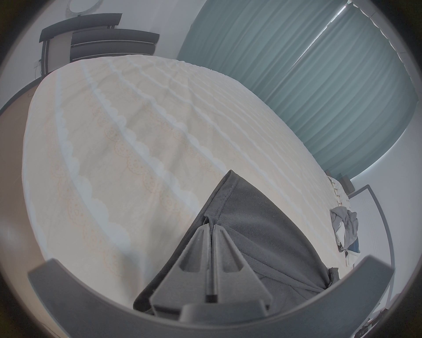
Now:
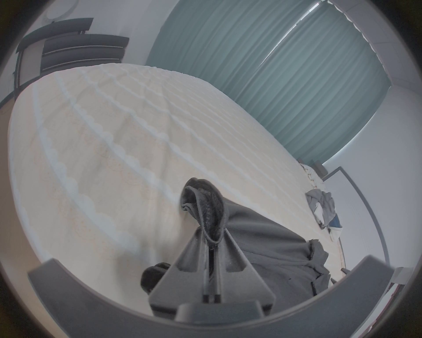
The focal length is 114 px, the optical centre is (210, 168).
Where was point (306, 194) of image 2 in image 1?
[331, 211]
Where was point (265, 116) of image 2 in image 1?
[295, 121]
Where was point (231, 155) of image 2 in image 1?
[255, 156]
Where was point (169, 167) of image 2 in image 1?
[183, 160]
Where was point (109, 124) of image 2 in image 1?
[126, 109]
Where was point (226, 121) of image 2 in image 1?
[253, 120]
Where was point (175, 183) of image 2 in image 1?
[186, 179]
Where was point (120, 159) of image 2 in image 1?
[129, 145]
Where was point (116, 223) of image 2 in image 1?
[109, 212]
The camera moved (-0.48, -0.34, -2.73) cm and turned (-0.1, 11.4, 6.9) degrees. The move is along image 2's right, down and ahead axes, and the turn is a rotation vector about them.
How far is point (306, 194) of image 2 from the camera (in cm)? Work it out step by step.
Match in image 1: (331, 211)
Lens distortion: too large to triangulate
Depth by eye ≈ 53.9 cm
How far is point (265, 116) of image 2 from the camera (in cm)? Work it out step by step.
Match in image 1: (295, 121)
Lens distortion: too large to triangulate
Depth by eye ≈ 136.1 cm
